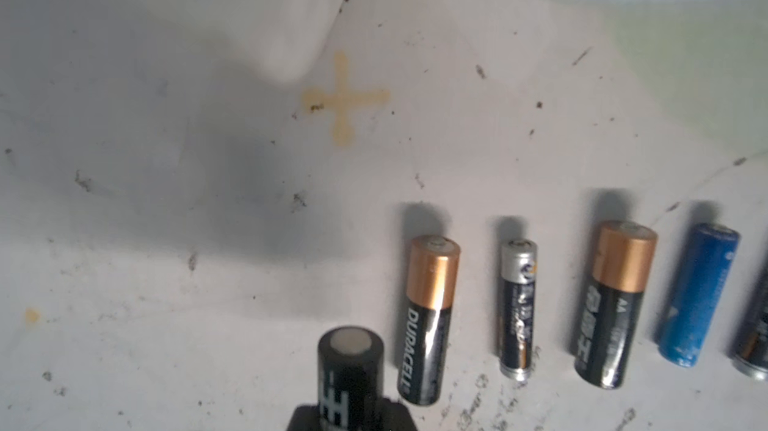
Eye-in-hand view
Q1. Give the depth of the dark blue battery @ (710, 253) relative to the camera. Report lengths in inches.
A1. approximately 4.8 in

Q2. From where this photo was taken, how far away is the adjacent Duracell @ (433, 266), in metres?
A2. approximately 0.114 m

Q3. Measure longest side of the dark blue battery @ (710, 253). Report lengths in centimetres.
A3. approximately 4.4 cm

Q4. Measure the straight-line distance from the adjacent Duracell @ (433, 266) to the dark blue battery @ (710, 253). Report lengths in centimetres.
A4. approximately 8.5 cm

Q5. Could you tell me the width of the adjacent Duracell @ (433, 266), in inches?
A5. approximately 0.5 in

